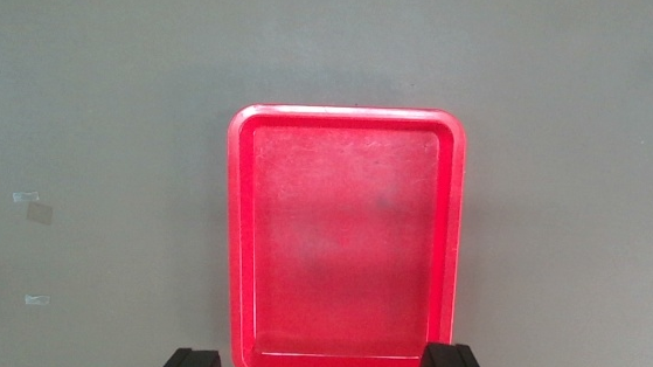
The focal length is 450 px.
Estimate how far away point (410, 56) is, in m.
0.51
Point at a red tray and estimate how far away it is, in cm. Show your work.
Location: (345, 193)
Opposite edges: (230, 242), (457, 248)
Apparent size = √((457 - 230)² + (248 - 242)²) = 227 px
Real size ≈ 26.3 cm
Distance from the camera = focal length · real size / apparent size = 450 · 26.3 / 227 = 52.1 cm
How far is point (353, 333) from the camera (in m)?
0.57
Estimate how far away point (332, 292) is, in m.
0.56
